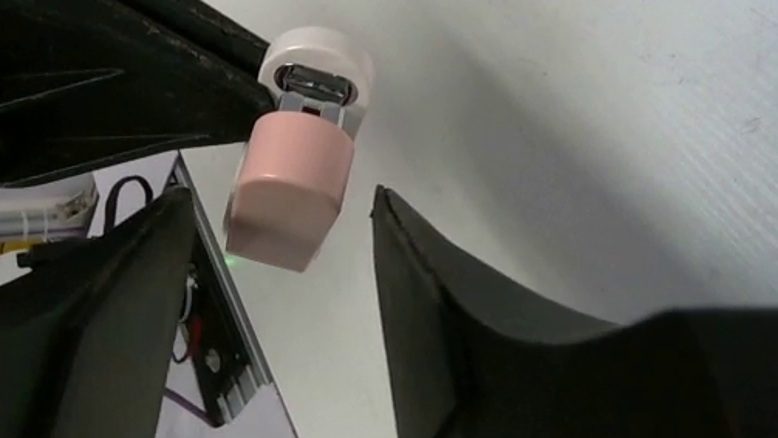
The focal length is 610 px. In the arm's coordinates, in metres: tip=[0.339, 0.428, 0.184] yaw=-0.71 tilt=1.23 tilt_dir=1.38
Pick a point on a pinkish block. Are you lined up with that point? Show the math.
Pinkish block: pixel (290, 189)
Going straight down, the gripper lands at: (622, 196)
Gap right in the image ≈ 0.028 m (measured parallel to the ground, though from here the point appears left of the landing spot)
Gap up in the image ≈ 0.004 m
Image right, in the arm's axes = (cos(yaw), sin(yaw)) = (cos(-0.71), sin(-0.71)) = (0.758, -0.652)
Image up, in the arm's axes = (-sin(yaw), cos(yaw)) = (0.652, 0.758)
Move = gap right * image right + gap up * image up = 0.028 * (0.758, -0.652) + 0.004 * (0.652, 0.758) = (0.024, -0.015) m
Goal = tip + move = (0.339, 0.428) + (0.024, -0.015) = (0.363, 0.413) m
Distance to move = sqrt(0.024^2 + (-0.015)^2) = 0.028 m
Lined up (within 0.02 m)? 0.028 >= 0.02, so no
